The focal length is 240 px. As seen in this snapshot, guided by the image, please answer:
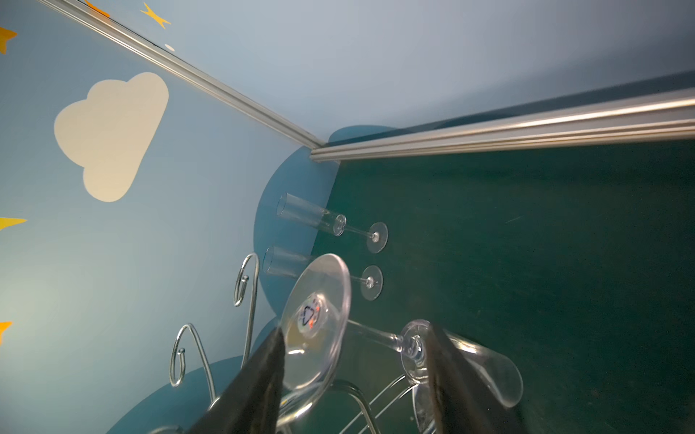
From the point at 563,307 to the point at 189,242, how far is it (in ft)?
2.63

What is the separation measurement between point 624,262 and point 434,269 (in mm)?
231

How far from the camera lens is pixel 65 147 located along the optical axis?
0.54 metres

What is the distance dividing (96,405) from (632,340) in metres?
1.04

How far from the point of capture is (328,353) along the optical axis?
0.13 metres

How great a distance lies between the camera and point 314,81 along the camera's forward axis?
48.0cm

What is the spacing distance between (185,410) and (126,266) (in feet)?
1.44

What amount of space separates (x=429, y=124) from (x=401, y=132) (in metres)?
0.08

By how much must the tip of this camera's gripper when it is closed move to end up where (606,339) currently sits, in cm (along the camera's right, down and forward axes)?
(27.0, 8.9, 16.2)

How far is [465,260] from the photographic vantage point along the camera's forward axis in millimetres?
399

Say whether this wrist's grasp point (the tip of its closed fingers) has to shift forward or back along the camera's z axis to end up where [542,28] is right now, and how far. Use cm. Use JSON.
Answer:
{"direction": "forward", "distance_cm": 14.2}

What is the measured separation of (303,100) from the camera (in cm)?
59.1

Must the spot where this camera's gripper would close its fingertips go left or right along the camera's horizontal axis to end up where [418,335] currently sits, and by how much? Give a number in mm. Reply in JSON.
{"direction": "right", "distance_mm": 58}

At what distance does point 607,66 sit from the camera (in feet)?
0.81

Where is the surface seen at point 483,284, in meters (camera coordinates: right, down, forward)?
(0.201, 0.120, 0.367)

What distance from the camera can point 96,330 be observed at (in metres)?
0.59

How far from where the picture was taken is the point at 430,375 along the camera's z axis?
0.09 m

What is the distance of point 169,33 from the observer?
1.664 ft

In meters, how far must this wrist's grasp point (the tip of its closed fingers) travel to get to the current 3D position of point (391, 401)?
0.43

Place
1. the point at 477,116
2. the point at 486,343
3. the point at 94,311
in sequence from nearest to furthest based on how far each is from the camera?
the point at 486,343
the point at 477,116
the point at 94,311

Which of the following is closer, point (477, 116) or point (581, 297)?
point (581, 297)

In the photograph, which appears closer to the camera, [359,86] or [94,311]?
[359,86]

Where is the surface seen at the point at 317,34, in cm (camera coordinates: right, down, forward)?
(-4.6, -22.1, 35.4)

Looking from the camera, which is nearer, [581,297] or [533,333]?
[581,297]

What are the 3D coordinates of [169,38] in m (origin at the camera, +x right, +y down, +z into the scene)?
(-0.392, -0.326, 0.532)

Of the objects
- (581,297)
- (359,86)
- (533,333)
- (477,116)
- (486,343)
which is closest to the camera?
(581,297)

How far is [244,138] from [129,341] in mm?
582
